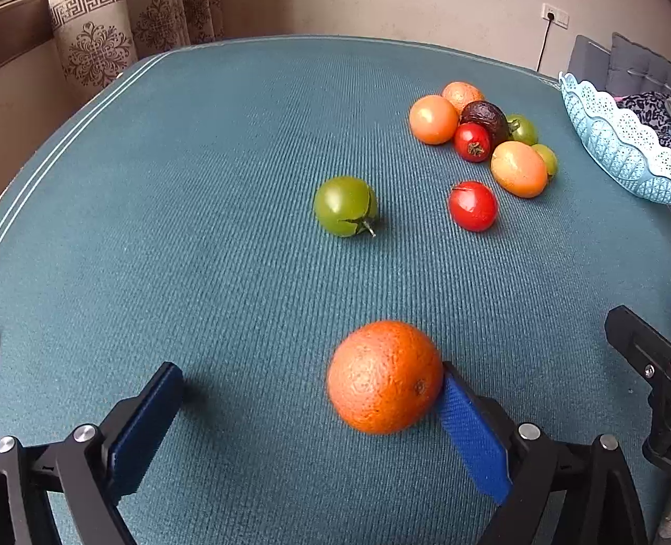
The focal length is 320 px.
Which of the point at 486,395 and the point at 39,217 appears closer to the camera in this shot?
the point at 486,395

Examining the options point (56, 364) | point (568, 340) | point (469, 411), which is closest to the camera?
point (469, 411)

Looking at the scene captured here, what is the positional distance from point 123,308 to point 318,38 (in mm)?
486

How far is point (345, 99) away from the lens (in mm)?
255

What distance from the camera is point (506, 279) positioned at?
0.502 ft

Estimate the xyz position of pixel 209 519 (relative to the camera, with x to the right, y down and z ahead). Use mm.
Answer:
(-43, 89, 83)

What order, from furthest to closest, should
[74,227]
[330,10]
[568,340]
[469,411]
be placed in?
1. [330,10]
2. [74,227]
3. [568,340]
4. [469,411]

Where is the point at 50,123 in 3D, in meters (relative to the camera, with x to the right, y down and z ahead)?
(-0.519, -0.286, 0.369)

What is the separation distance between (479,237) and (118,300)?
193 millimetres

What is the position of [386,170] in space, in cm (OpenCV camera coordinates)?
(3.3, -6.5, 19.6)

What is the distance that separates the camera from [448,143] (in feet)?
0.731

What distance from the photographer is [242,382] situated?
115 mm

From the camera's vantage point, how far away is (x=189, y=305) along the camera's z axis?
131 millimetres

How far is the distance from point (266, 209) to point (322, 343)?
8.1cm

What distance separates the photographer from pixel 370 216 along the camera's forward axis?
0.147 meters

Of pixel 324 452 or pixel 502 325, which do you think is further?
pixel 502 325

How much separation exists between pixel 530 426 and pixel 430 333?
68 millimetres

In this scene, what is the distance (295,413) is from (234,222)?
0.332 feet

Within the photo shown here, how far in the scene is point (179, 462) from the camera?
94 mm

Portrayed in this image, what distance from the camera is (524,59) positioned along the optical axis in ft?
3.702

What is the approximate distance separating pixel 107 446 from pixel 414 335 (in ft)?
0.312

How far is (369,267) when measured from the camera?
0.151 metres

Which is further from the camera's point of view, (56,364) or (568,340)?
(568,340)
